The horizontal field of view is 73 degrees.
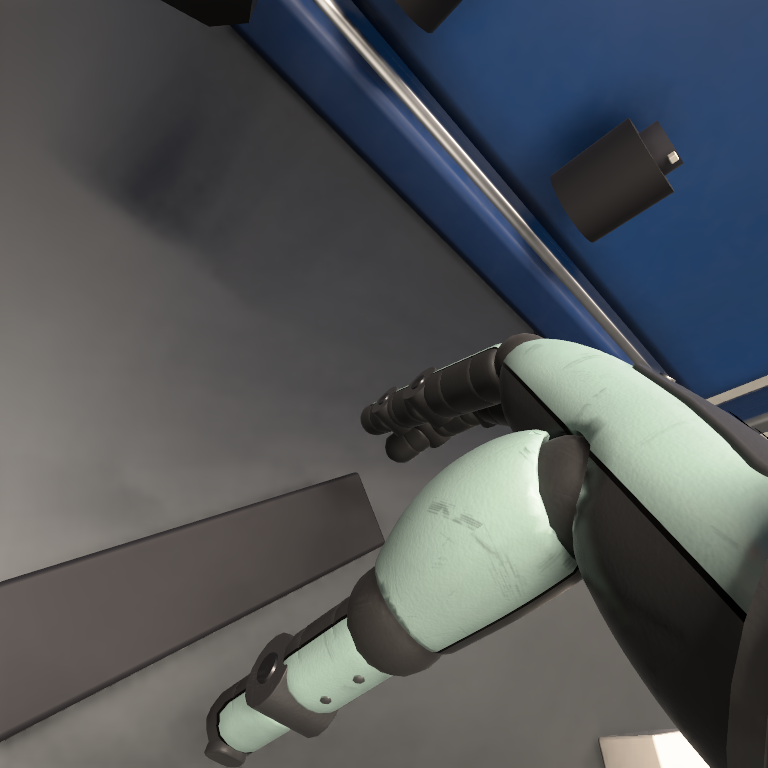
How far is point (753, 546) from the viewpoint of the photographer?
0.169 ft

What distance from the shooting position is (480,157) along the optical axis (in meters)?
0.470

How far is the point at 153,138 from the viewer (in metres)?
0.266

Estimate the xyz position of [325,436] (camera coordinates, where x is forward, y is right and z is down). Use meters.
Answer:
(0.261, -0.029, 0.026)

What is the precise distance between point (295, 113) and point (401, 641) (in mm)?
392

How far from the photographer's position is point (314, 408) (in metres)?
0.264

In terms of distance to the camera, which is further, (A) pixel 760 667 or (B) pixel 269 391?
(B) pixel 269 391

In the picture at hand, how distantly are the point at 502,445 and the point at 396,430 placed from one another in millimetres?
91

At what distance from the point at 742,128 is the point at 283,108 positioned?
0.388 metres

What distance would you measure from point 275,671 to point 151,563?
77mm

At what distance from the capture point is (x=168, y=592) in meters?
0.158

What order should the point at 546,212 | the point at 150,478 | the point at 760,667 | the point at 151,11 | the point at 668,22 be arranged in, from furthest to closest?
the point at 546,212
the point at 668,22
the point at 151,11
the point at 150,478
the point at 760,667

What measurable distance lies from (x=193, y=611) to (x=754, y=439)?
15.5 cm

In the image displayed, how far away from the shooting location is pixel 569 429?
3.23 inches

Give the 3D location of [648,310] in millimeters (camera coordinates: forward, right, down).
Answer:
(597, 303, -84)

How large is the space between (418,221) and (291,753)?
1.295 feet

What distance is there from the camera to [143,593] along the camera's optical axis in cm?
15.3

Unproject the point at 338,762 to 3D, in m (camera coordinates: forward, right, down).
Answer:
(0.192, -0.017, 0.139)

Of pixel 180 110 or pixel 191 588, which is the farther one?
pixel 180 110

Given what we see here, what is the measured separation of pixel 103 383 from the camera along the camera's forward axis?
19.1cm

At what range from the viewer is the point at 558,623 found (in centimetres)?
33.8

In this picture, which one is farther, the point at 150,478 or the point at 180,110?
the point at 180,110

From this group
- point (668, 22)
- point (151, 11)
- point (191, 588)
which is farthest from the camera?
point (668, 22)
